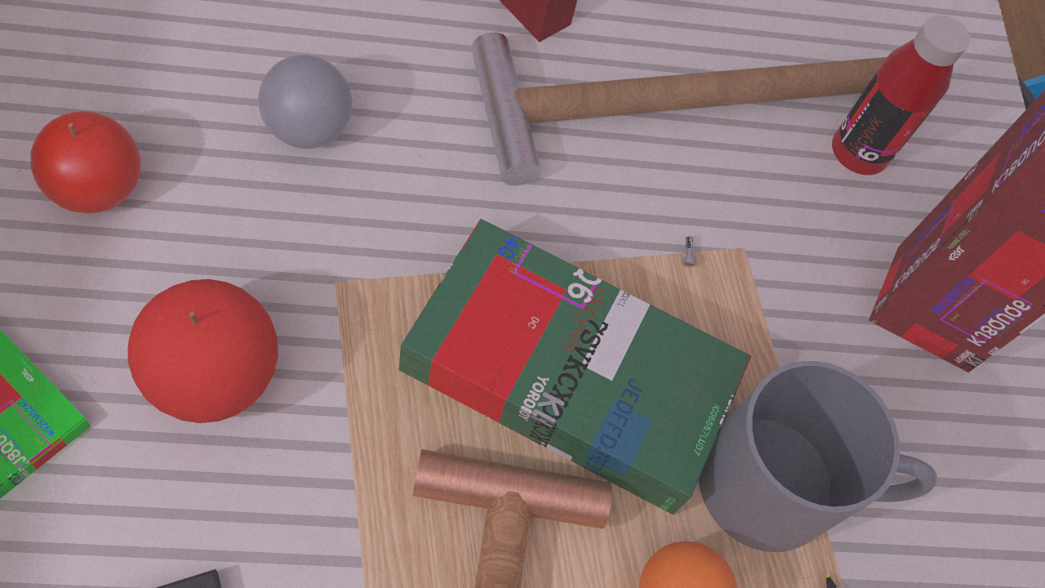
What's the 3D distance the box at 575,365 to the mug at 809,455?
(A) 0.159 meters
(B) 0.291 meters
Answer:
A
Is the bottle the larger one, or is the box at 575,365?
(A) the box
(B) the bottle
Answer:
A
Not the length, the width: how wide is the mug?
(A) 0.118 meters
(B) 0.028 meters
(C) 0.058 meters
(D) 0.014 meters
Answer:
A
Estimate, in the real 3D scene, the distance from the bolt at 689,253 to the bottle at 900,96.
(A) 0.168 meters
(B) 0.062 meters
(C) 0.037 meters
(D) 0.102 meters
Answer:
A
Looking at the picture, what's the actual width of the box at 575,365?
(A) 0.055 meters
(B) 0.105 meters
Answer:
B
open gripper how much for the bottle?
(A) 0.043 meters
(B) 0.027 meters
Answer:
A
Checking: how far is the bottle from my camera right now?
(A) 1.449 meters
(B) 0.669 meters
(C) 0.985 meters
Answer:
B
